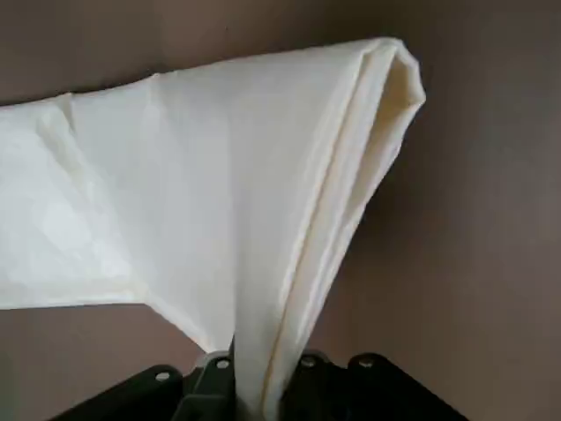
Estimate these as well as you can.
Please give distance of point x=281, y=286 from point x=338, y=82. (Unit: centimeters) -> 6.4 centimeters
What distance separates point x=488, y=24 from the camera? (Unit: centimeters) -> 27.2 centimeters
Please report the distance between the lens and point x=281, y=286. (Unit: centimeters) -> 11.0 centimeters
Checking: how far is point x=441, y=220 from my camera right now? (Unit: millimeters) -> 337 millimeters
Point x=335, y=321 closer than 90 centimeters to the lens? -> yep
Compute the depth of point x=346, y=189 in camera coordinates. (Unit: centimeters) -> 9.7 centimeters
